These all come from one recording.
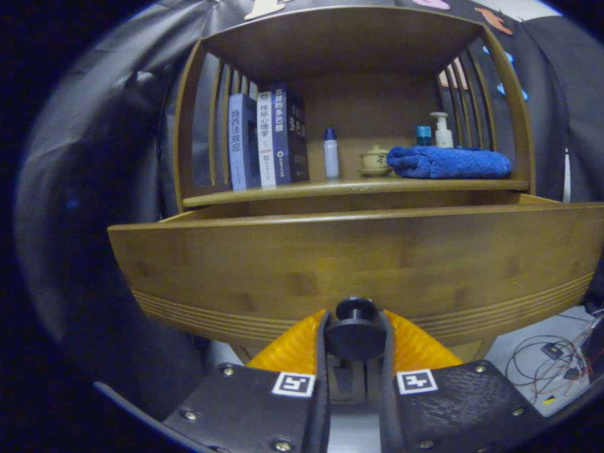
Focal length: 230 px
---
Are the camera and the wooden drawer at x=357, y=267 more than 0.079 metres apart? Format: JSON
{"answer": true}
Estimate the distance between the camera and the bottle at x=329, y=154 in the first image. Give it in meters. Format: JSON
{"answer_m": 0.523}
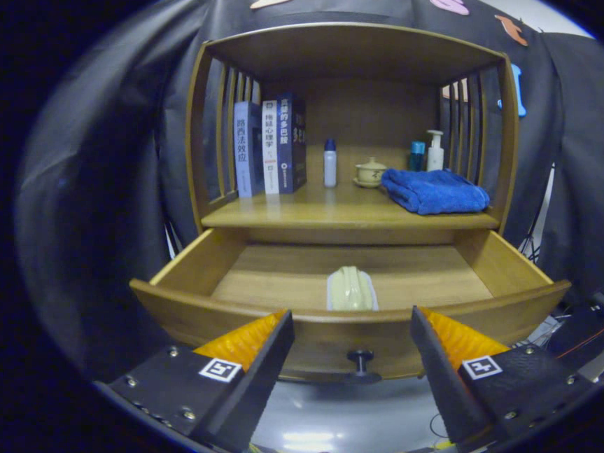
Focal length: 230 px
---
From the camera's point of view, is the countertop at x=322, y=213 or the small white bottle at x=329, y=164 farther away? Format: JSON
{"answer": "small white bottle"}
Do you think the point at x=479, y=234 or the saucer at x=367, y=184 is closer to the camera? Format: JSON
{"answer": "point at x=479, y=234"}
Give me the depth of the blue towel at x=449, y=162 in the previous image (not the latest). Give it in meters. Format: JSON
{"answer_m": 0.263}
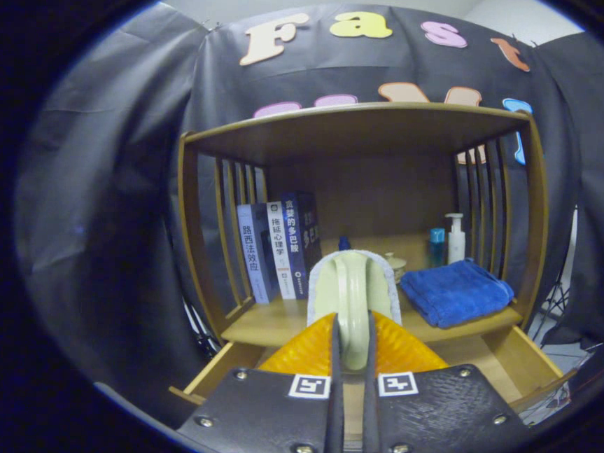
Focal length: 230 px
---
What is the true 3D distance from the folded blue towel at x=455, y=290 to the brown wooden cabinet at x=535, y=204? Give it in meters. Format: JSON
{"answer_m": 0.210}
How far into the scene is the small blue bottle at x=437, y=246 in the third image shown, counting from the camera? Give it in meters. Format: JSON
{"answer_m": 0.480}
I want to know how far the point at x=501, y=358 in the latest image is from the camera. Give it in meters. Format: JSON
{"answer_m": 0.224}
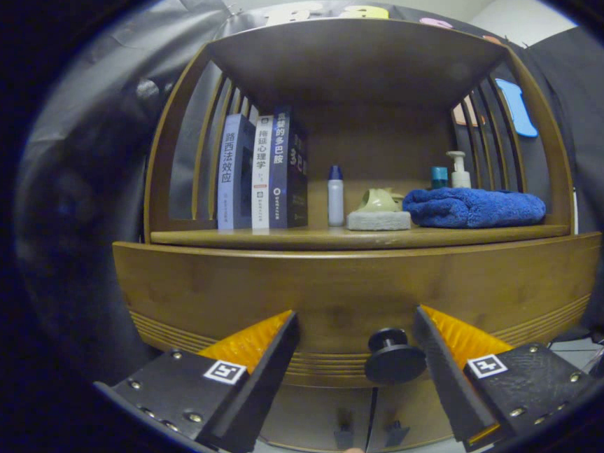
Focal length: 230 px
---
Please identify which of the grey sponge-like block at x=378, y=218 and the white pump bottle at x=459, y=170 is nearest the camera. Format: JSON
{"answer": "grey sponge-like block"}
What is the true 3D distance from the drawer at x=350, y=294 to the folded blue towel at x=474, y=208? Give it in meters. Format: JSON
{"answer_m": 0.181}
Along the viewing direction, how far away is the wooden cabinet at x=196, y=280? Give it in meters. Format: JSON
{"answer_m": 0.179}
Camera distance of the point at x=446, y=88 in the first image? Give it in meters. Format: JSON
{"answer_m": 0.453}
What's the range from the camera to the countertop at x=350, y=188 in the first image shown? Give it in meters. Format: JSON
{"answer_m": 0.278}
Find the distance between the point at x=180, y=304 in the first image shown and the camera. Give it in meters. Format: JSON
{"answer_m": 0.189}
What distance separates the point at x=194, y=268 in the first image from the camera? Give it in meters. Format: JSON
{"answer_m": 0.171}
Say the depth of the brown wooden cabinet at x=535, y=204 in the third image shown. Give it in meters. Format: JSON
{"answer_m": 0.205}
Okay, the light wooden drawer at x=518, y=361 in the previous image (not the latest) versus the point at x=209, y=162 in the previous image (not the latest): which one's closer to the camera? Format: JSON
{"answer": "light wooden drawer at x=518, y=361 in the previous image (not the latest)"}
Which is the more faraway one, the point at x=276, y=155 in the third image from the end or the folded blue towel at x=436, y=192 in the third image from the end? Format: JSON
{"answer": "point at x=276, y=155 in the third image from the end"}
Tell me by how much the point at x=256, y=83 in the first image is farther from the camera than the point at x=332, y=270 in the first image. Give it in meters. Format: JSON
{"answer_m": 0.415}
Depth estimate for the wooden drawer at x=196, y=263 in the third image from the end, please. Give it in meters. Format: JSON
{"answer_m": 0.329}
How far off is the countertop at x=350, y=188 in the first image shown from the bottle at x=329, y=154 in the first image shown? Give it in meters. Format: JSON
{"answer_m": 0.285}
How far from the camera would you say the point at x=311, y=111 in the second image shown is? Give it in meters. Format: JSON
{"answer_m": 0.598}
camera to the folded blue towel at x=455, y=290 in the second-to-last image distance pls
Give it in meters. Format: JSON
{"answer_m": 0.292}
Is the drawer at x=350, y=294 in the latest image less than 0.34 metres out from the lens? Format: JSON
{"answer": true}
